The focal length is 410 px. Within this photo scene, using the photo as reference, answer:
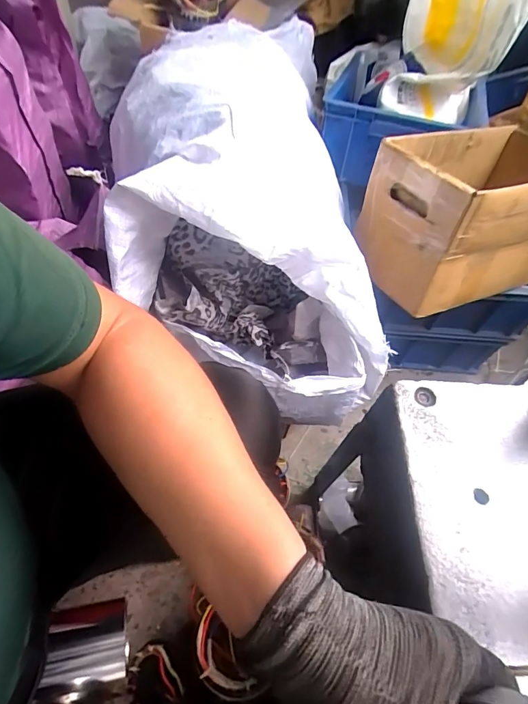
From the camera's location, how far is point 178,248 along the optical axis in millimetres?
590

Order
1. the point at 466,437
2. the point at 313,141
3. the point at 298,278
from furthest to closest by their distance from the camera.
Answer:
the point at 313,141 → the point at 298,278 → the point at 466,437

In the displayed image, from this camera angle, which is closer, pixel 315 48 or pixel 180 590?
pixel 180 590

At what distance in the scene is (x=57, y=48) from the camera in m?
0.872

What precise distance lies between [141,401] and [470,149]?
2.302ft

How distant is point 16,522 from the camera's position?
0.328 metres

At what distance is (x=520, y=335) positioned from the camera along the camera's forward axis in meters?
0.828

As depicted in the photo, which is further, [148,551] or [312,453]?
[312,453]

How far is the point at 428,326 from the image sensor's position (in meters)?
0.821

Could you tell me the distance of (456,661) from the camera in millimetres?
208

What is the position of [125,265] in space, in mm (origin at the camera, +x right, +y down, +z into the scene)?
(-180, -112, 522)

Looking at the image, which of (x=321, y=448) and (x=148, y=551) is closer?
(x=148, y=551)

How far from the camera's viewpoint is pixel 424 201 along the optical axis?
0.557 m

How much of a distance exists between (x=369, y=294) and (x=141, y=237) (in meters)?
0.321

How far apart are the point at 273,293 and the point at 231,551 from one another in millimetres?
499

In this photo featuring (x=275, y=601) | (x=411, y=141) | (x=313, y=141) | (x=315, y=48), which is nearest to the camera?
(x=275, y=601)

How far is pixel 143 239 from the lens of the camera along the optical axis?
21.17 inches

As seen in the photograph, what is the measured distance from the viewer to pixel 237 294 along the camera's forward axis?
0.642 metres

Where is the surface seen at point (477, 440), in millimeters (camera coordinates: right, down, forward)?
(207, 86, 399)

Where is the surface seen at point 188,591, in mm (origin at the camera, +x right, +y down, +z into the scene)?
(-129, 408, 684)

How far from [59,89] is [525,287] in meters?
0.980

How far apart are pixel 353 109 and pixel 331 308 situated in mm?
409

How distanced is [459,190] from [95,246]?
46.6 centimetres
